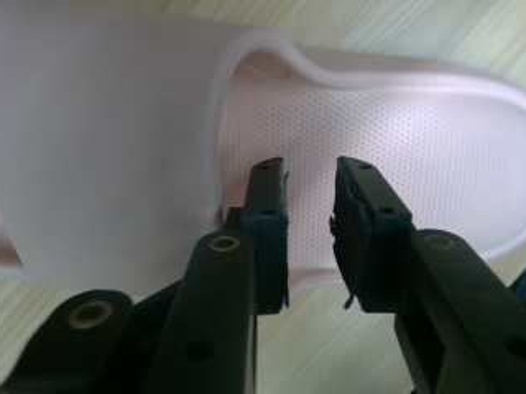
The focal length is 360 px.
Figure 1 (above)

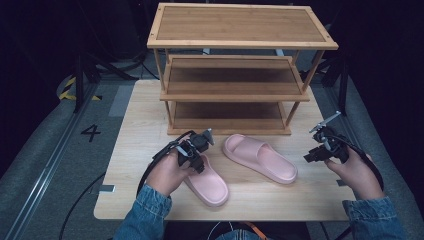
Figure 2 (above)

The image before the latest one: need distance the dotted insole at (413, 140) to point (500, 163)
48mm or so.
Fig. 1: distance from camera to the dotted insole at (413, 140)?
Somewhere near 156mm.
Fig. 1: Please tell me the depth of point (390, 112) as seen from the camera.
About 149mm.
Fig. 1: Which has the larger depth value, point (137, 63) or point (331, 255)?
I'd go with point (331, 255).
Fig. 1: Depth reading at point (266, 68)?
136mm or so.
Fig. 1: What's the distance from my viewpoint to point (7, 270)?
152mm, roughly.
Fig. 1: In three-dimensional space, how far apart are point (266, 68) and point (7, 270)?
roughly 133mm
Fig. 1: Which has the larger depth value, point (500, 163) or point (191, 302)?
Looks like point (500, 163).
